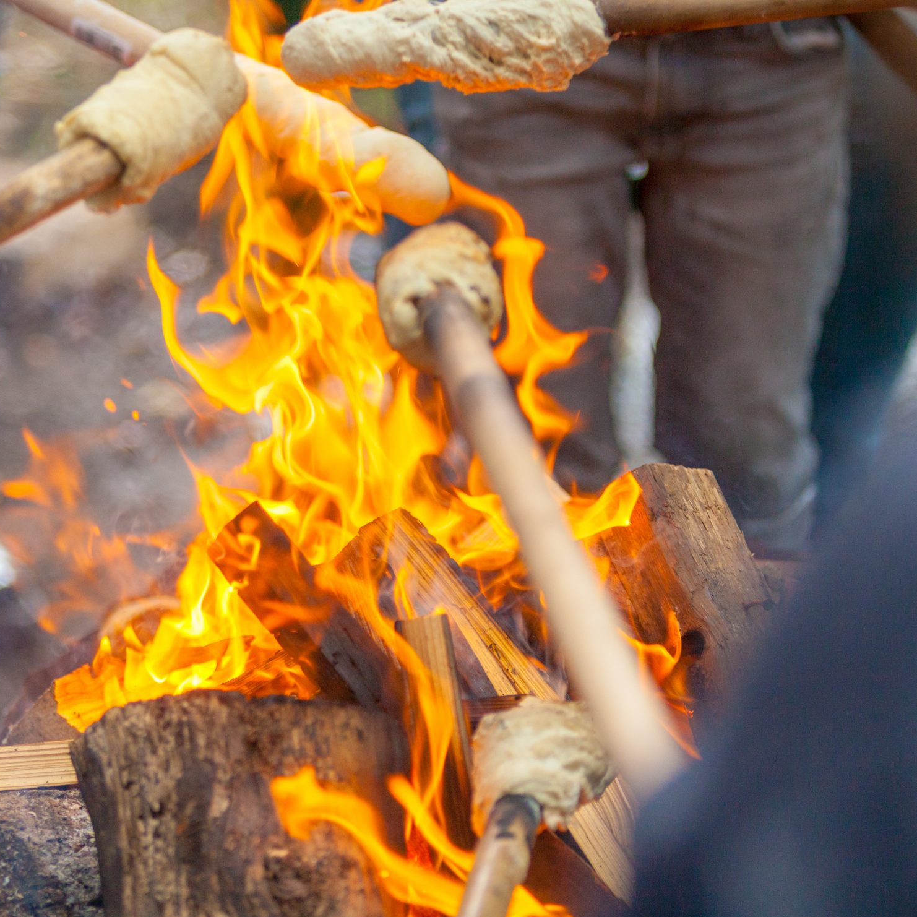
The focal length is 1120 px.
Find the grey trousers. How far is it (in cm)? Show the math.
Location: (698, 242)
Edges: (641, 43), (760, 547)
Size in pixels = sqrt((760 - 641)**2 + (547 - 43)**2) = 518 px
Actual size ~ 42.1 cm
Depth = focal length * actual size / size in pixels = 1120 * 42.1 / 518 = 91.0 cm
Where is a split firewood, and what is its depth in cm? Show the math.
Location: (688, 575)
Edges: (644, 468), (726, 686)
Size in pixels = sqrt((726 - 644)**2 + (686 - 468)**2) = 233 px
Actual size ~ 13.7 cm
Depth = focal length * actual size / size in pixels = 1120 * 13.7 / 233 = 65.9 cm
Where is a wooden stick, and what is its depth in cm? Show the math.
Location: (554, 548)
Edges: (435, 296), (658, 786)
Size in pixels = sqrt((658 - 435)**2 + (786 - 296)**2) = 538 px
Actual size ~ 24.2 cm
Depth = focal length * actual size / size in pixels = 1120 * 24.2 / 538 = 50.4 cm
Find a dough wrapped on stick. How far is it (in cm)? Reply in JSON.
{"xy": [25, 202], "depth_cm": 57.1}
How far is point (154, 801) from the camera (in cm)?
51.1
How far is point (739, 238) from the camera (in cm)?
90.4
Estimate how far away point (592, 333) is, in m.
0.95
